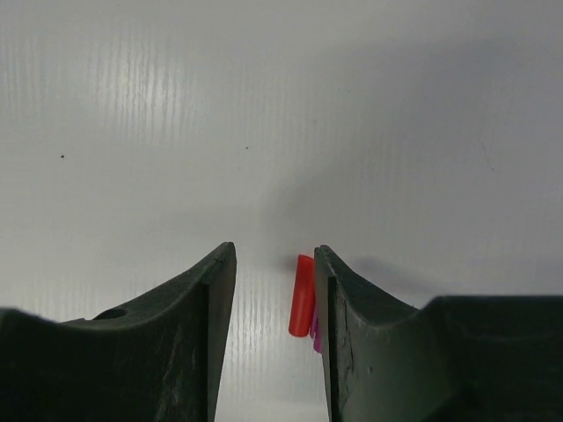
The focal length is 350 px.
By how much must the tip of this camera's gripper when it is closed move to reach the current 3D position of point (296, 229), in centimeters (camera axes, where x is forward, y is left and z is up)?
(3.2, -0.8, 0.6)

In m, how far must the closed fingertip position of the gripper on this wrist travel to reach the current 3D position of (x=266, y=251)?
0.037

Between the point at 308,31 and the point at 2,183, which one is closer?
the point at 308,31

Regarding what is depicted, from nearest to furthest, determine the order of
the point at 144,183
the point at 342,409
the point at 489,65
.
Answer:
the point at 342,409 < the point at 489,65 < the point at 144,183

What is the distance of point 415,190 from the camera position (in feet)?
0.564

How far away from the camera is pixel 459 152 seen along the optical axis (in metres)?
0.168

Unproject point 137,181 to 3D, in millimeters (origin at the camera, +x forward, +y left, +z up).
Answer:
(192, 84, 15)

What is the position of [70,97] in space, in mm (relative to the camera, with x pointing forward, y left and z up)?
(194, 123, 63)

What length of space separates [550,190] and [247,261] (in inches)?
6.04

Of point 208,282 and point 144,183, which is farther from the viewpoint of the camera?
point 144,183

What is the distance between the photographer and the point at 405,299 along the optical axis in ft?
0.580

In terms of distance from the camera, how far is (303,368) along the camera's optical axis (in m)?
0.187

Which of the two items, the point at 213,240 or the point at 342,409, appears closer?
the point at 342,409

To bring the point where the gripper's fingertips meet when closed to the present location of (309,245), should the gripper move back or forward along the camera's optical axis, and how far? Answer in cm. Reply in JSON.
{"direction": "forward", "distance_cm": 3.2}

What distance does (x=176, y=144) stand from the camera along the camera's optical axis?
0.615 ft

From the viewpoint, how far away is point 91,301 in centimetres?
20.2

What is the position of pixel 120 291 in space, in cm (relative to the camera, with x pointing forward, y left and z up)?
(19.9, 9.7, -4.8)

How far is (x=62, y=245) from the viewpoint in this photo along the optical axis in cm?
20.2

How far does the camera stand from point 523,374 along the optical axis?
0.030m

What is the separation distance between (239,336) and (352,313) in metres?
0.133

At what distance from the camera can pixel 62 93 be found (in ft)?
0.638

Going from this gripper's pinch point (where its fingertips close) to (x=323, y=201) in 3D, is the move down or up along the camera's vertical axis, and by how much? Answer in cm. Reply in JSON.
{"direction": "up", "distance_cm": 2.0}

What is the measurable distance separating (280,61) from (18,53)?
152 mm

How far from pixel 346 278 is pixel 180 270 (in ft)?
0.399

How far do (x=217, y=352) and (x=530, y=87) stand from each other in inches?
7.03

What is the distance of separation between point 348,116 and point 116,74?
129 mm

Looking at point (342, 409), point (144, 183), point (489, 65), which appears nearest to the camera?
point (342, 409)
